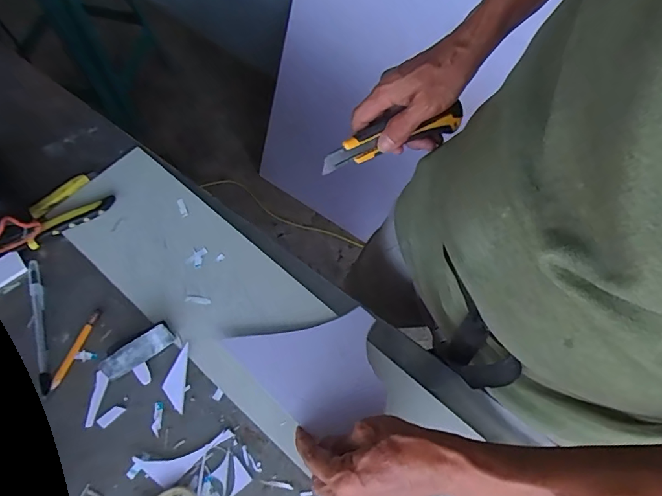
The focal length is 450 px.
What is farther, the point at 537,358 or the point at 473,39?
the point at 473,39

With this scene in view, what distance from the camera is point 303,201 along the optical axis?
1410 millimetres

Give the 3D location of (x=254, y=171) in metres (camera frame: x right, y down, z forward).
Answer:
(-0.240, -0.240, 1.406)

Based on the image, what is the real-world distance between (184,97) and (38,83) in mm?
1072

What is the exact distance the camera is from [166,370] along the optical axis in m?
0.462

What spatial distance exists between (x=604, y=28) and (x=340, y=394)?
0.371 meters

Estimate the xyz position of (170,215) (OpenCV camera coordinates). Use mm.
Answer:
(-194, -39, 536)

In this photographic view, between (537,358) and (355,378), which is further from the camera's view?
(355,378)

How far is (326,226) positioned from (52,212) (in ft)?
3.066

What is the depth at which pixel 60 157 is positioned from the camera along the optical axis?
1.826 feet

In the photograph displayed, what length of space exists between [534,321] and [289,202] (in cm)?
116.3

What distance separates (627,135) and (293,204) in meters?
1.235

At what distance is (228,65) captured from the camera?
5.586ft

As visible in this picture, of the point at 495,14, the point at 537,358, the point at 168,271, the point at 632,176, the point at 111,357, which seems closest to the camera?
the point at 632,176

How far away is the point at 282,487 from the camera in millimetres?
427

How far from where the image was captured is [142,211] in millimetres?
532

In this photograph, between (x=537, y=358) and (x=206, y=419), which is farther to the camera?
(x=206, y=419)

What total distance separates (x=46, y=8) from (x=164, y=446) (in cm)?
138.3

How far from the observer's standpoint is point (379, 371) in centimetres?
46.7

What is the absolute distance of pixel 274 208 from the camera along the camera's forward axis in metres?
1.393

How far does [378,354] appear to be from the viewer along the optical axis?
0.478m

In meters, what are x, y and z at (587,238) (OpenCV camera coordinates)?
(0.143, -0.005, 0.247)

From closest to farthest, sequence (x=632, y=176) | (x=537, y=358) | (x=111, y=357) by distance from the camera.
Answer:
1. (x=632, y=176)
2. (x=537, y=358)
3. (x=111, y=357)
